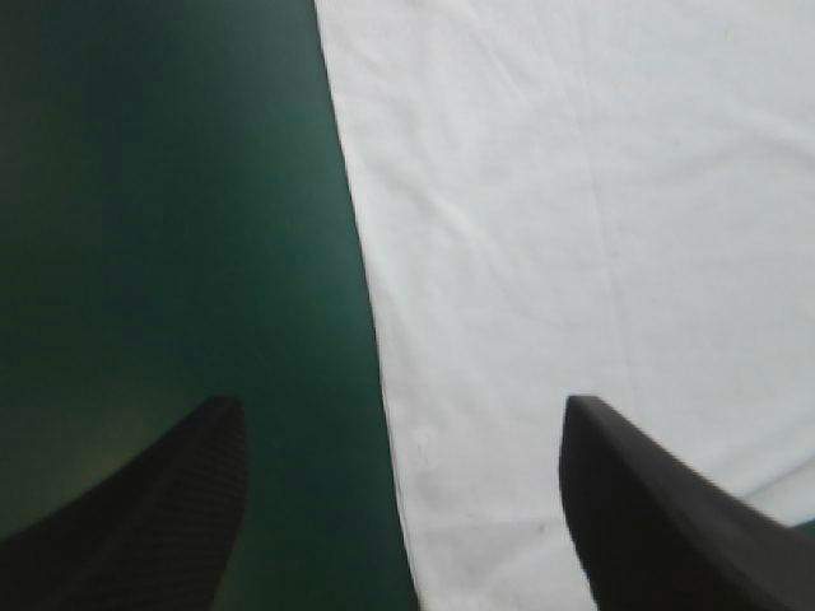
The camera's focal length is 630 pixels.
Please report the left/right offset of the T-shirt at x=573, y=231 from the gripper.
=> 9.1 centimetres right.
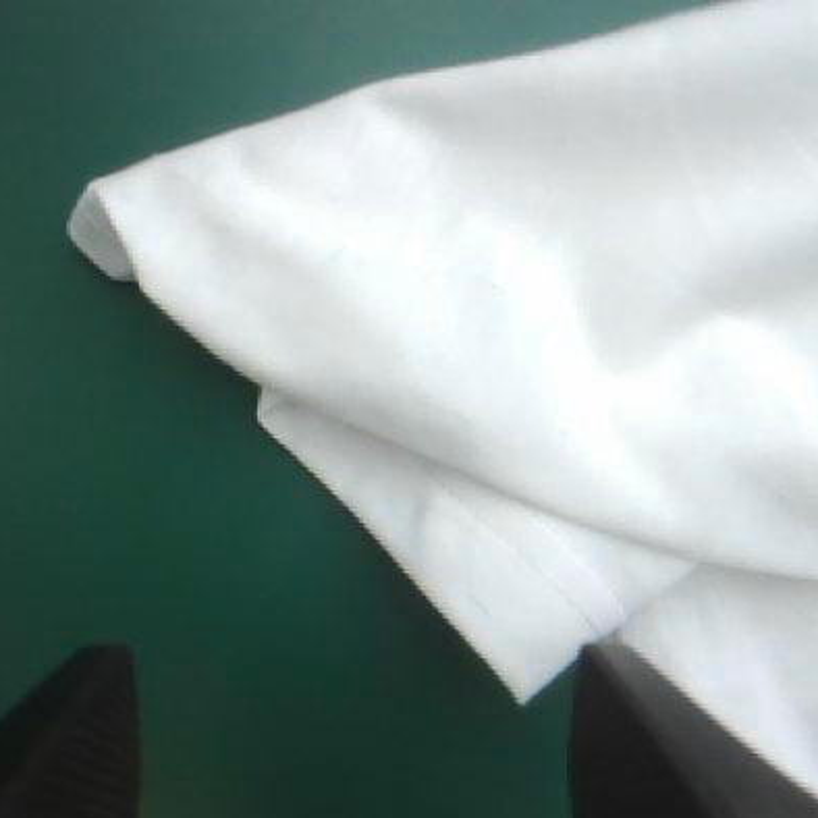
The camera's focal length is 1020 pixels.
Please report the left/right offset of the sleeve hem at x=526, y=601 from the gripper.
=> 2.8 centimetres right.
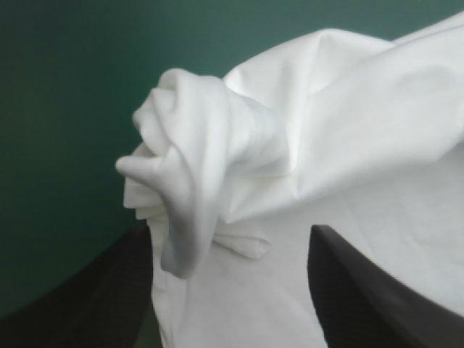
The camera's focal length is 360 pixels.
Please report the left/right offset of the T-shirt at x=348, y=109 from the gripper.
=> 6.6 centimetres right.
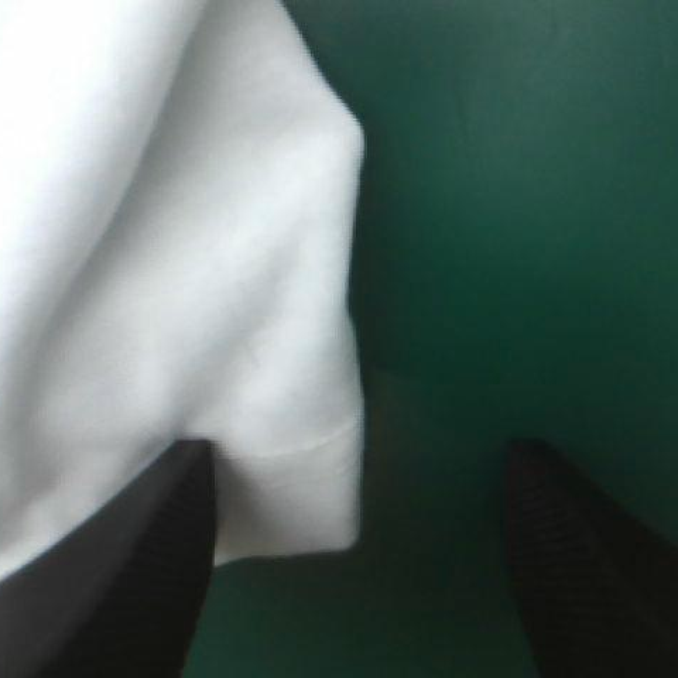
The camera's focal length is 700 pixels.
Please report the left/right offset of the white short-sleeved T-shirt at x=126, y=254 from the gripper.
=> 3.7 centimetres left.
